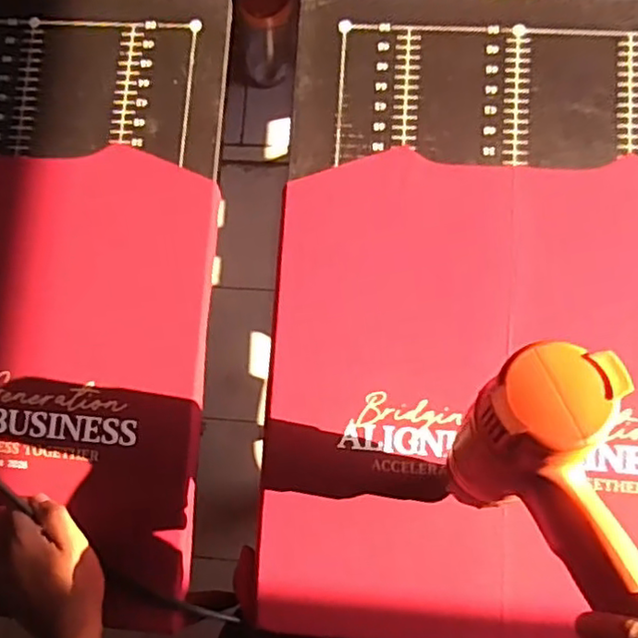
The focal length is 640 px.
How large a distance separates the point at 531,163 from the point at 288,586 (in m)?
0.441

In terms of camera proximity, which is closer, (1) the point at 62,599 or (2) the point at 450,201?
(1) the point at 62,599

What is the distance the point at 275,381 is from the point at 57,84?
36.1 cm

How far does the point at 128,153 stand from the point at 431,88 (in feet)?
0.954

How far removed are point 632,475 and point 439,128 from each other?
0.356m

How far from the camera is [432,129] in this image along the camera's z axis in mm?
653

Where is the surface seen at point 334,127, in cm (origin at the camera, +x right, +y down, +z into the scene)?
(0.9, -17.4, 64.3)

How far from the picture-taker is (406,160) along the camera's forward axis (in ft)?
2.089

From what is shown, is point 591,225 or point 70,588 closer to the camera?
point 70,588

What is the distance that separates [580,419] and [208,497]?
1111mm

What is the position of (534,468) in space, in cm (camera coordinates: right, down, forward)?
(11.7, 8.4, 36.3)

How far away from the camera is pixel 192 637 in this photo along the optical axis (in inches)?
53.49

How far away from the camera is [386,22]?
69.0 centimetres

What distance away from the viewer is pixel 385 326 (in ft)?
1.949

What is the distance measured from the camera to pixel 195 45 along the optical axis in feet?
2.129

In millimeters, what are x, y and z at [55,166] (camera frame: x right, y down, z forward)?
(-252, -142, 607)

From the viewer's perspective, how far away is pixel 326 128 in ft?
2.107

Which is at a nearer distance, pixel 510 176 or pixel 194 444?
pixel 194 444

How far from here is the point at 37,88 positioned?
0.634 meters

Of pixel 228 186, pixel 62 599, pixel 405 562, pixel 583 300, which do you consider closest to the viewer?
pixel 62 599

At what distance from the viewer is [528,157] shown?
64.8 cm

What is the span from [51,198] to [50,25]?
7.02 inches

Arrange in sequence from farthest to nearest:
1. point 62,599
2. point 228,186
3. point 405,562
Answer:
point 228,186 > point 405,562 > point 62,599
